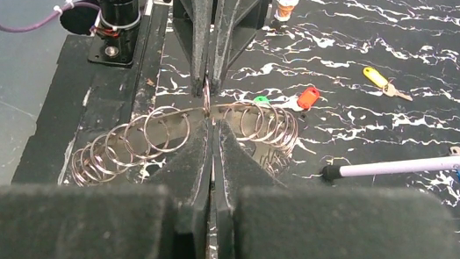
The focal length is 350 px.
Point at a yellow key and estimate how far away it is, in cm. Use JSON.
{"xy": [370, 73], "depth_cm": 60.4}
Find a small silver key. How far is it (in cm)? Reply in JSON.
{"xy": [388, 90], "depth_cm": 58.5}
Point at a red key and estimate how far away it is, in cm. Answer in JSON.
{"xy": [306, 100], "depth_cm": 54.1}
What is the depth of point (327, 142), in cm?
50.3
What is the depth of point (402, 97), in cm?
58.2
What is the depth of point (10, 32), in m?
0.546
